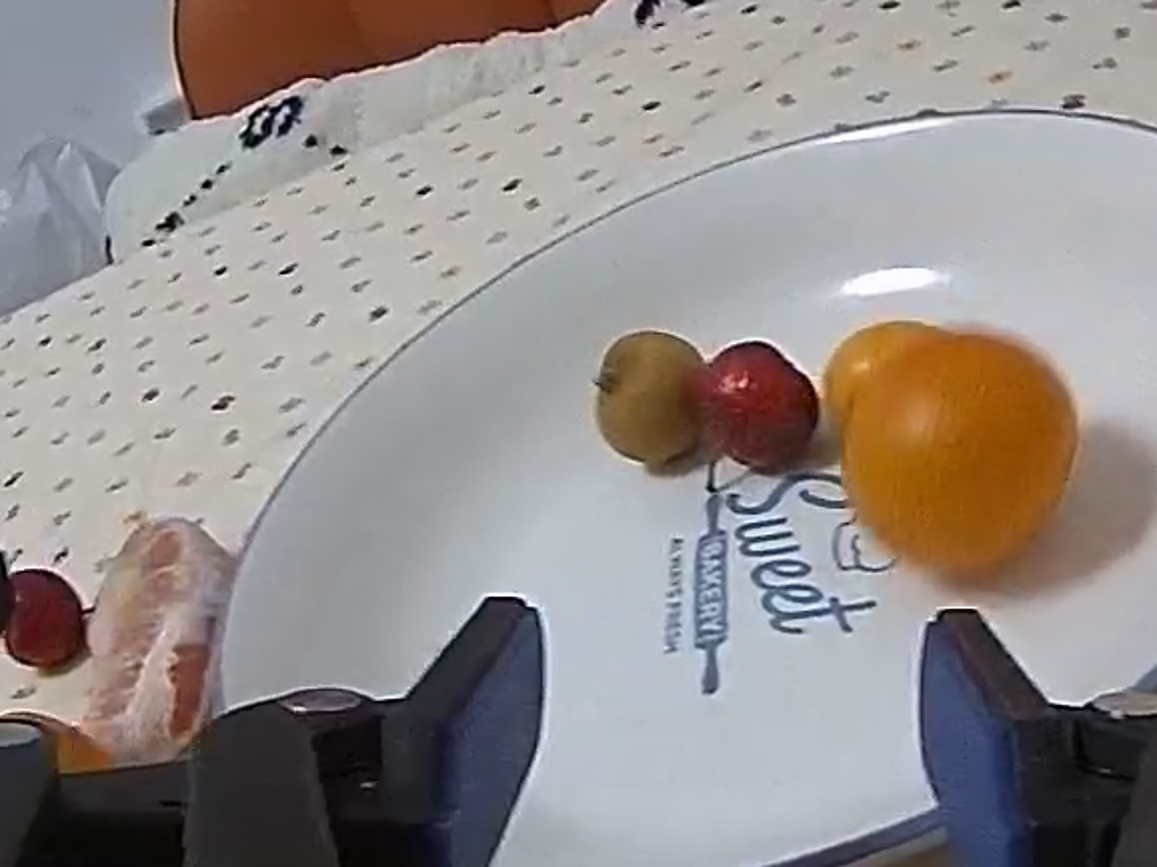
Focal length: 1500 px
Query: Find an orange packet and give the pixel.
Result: not visible
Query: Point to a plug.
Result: can't see any plug
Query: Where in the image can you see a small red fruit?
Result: (757,405)
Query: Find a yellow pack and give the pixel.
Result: not in this picture
